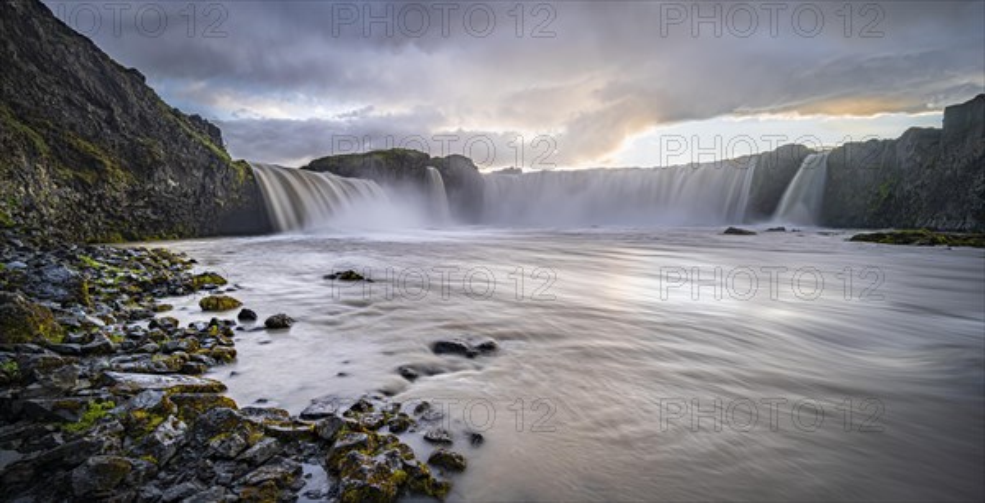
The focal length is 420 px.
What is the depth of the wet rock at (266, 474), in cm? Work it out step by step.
Endpoints: (238, 480), (298, 483)
Physical size ≈ 31.2 cm
Apparent size = √((298 − 238)² + (483 − 480)²) = 60 px
Distance = focal length × physical size ÷ apparent size = 420 × 31.2 ÷ 60 = 218.4 cm
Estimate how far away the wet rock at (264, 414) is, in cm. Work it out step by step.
Endpoints: (240, 413), (290, 415)
Physical size ≈ 33.0 cm
Apparent size = √((290 − 240)² + (415 − 413)²) = 50 px
Distance = focal length × physical size ÷ apparent size = 420 × 33.0 ÷ 50 = 277.2 cm
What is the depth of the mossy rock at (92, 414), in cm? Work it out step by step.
Endpoints: (67, 431), (112, 401)
Physical size ≈ 33.0 cm
Apparent size = √((112 − 67)² + (431 − 401)²) = 54 px
Distance = focal length × physical size ÷ apparent size = 420 × 33.0 ÷ 54 = 256.7 cm
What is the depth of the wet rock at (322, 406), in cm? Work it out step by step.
Endpoints: (298, 415), (341, 403)
Physical size ≈ 32.3 cm
Apparent size = √((341 − 298)² + (415 − 403)²) = 45 px
Distance = focal length × physical size ÷ apparent size = 420 × 32.3 ÷ 45 = 301.5 cm
